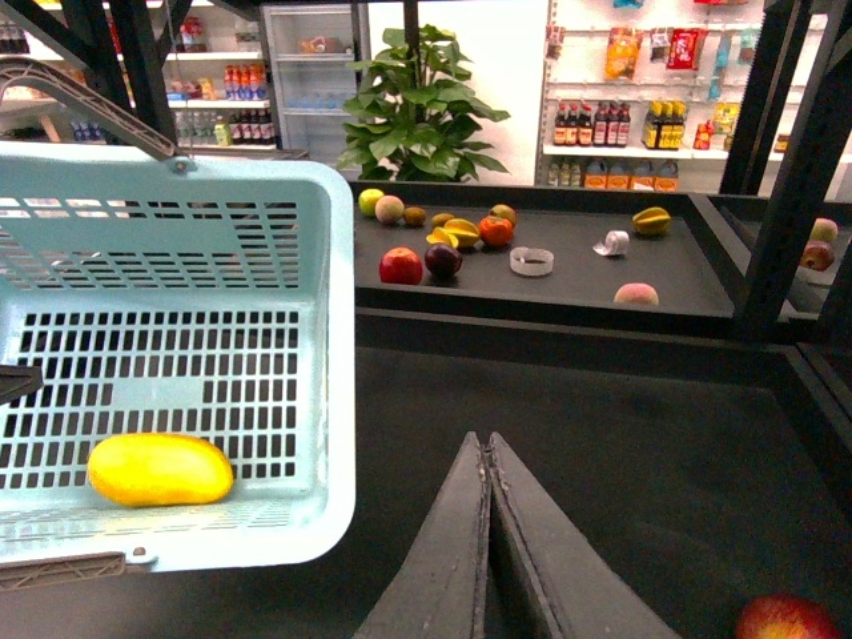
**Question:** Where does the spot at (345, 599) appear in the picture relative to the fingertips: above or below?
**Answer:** below

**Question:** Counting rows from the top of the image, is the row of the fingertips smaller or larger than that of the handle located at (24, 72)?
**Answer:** larger

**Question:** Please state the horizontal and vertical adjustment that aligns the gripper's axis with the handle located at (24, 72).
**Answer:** left by 0.228 m, up by 0.046 m

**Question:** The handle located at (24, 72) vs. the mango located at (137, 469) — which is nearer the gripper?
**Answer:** the handle

